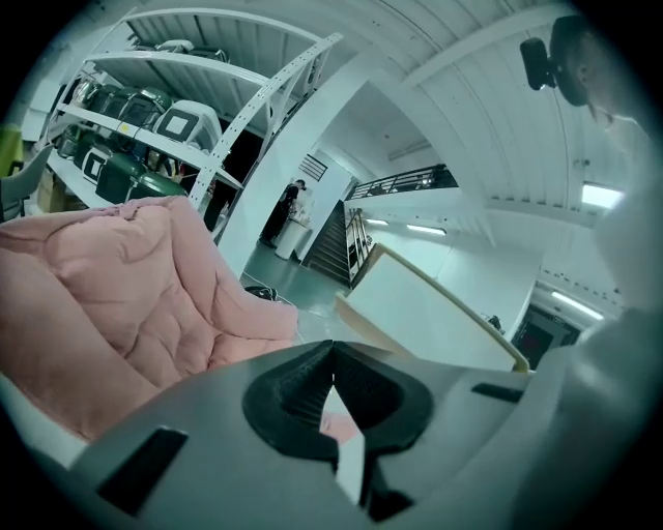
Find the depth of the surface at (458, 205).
Looking through the camera, the surface at (458, 205) is about 247 centimeters away.

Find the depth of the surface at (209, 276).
The image puts the surface at (209, 276) at a depth of 49 centimeters.

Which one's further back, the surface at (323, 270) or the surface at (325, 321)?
Of the surface at (323, 270) and the surface at (325, 321), the one farther from the camera is the surface at (323, 270).

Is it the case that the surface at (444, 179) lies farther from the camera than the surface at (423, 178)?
no

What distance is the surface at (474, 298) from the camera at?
The surface at (474, 298) is at a depth of 250 centimeters.

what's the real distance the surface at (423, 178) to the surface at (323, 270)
Straight-line distance, the surface at (423, 178) to the surface at (323, 270): 361 centimeters.

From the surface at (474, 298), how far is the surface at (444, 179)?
The vector from the surface at (474, 298) to the surface at (444, 179) has a length of 278 centimeters.

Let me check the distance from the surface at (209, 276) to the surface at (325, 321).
A string stretched from the surface at (209, 276) to the surface at (325, 321) would measure 138 centimeters.

